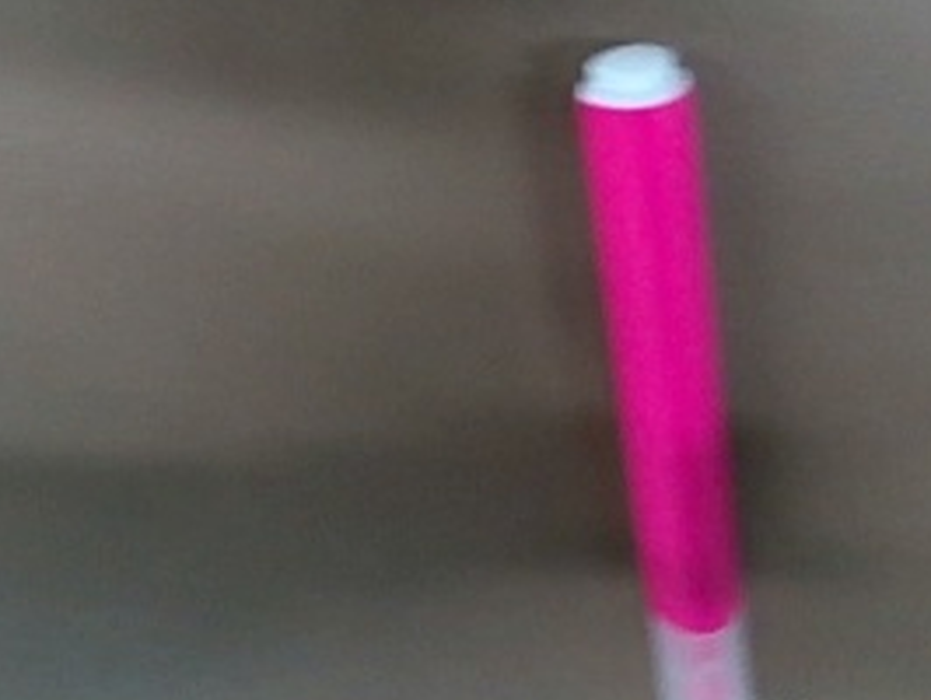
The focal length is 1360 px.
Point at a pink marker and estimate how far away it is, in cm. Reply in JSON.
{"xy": [635, 99], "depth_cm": 19.0}
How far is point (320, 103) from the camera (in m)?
0.20
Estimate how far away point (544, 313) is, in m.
0.21
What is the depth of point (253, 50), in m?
0.19
